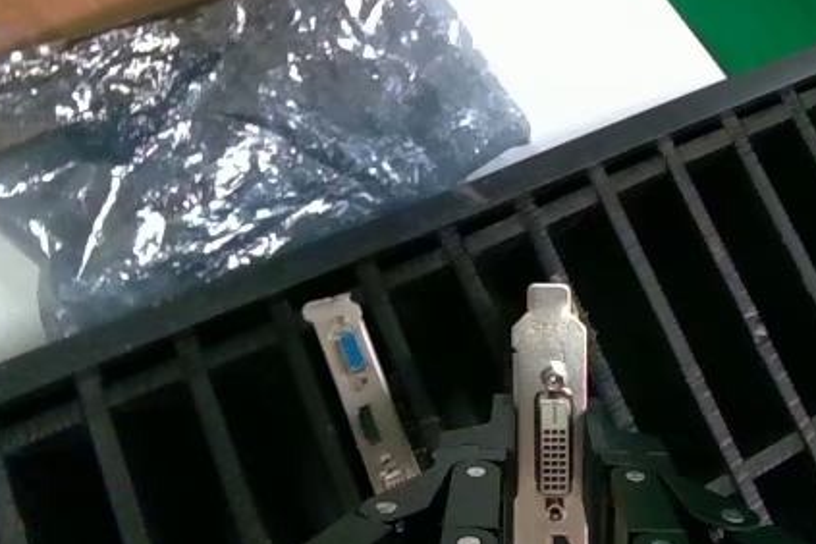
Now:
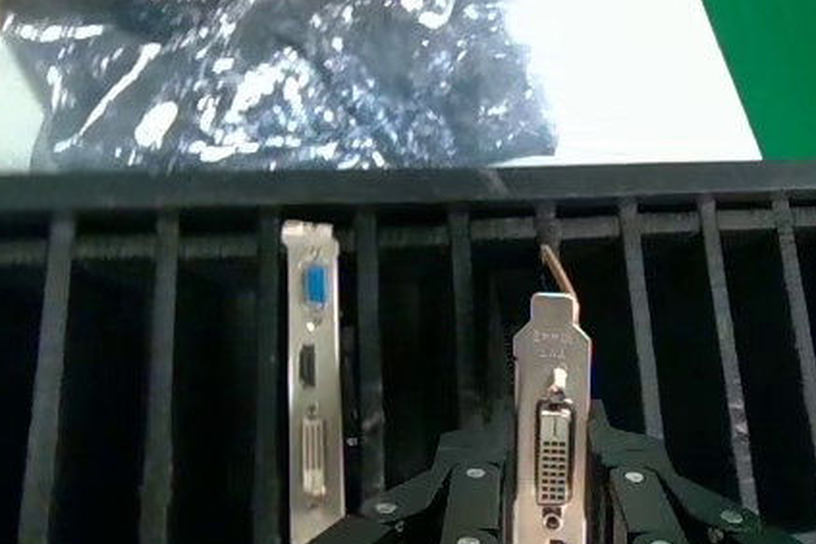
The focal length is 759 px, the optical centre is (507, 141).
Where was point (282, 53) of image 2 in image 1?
[244, 130]
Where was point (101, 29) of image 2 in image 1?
[65, 167]
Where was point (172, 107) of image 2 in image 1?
[159, 215]
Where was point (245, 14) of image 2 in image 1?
[197, 106]
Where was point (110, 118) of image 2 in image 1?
[105, 246]
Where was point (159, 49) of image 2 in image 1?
[127, 166]
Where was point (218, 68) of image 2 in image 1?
[190, 164]
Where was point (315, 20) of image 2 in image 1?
[262, 90]
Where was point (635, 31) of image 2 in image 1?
out of view
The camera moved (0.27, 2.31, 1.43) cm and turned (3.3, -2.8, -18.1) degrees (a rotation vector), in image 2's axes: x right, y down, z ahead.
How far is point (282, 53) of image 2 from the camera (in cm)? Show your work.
Match in image 1: (244, 130)
Lens distortion: small
Corrected for the turn = (244, 130) rotated by (-3.3, 2.8, 18.1) degrees = (294, 99)
Shift in y = 99 - 53 = 46 px
Pixels from centre = 99 - 141 = -42 px
Depth = (focal length * move down - pixels from centre * move ahead) / shift = (759 * 2.31 - (-42) * 1.43) / 46 = (1753.29 - (-60.06)) / 46 = 1813.35 / 46 = 39.4 cm
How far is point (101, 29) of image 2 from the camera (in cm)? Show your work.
Match in image 1: (65, 167)
Lens distortion: small
Corrected for the turn = (65, 167) rotated by (-3.3, 2.8, 18.1) degrees = (120, 80)
Shift in y = 80 - 29 = 51 px
Pixels from centre = 80 - 141 = -61 px
Depth = (focal length * move down - pixels from centre * move ahead) / shift = (759 * 2.31 - (-61) * 1.43) / 51 = (1753.29 - (-87.23)) / 51 = 1840.52 / 51 = 36.1 cm
